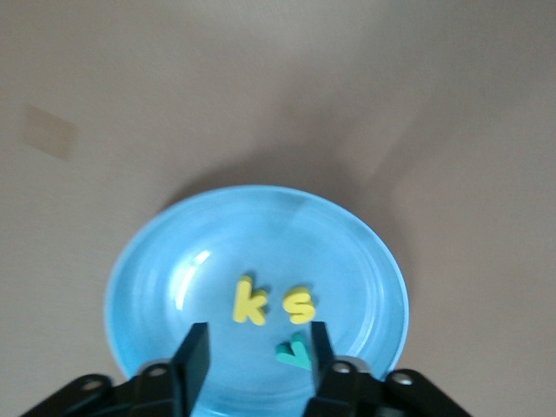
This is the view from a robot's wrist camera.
In the pointing direction, the distance still to close between the jaws and the round bright blue shallow plate at <261, 287> is 7.0 centimetres.
In the gripper's frame, the round bright blue shallow plate at <261, 287> sits relative to its pointing line, up or down, at 0.4 centimetres up.
